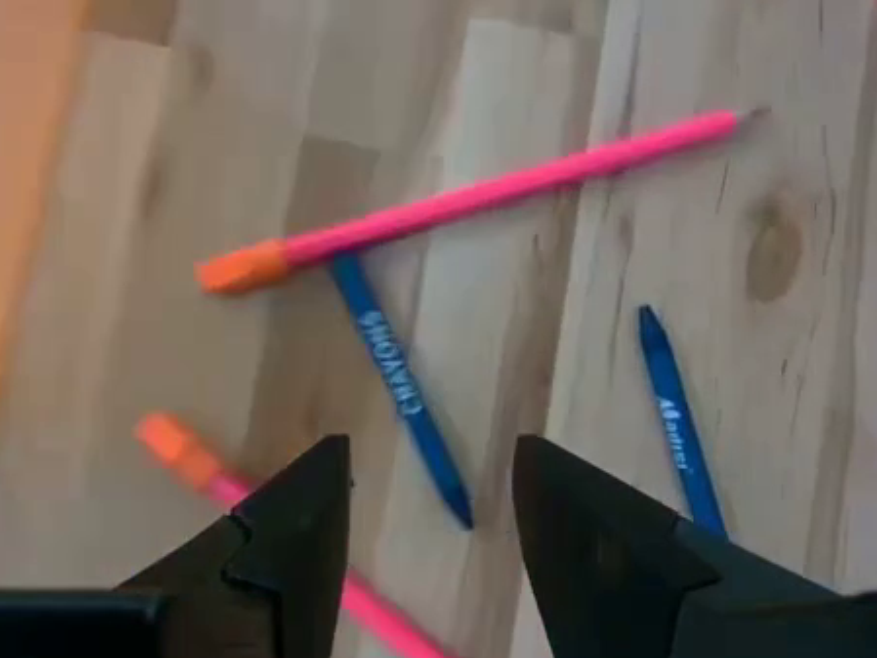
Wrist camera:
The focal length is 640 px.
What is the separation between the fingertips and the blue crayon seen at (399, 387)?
about 7.3 centimeters

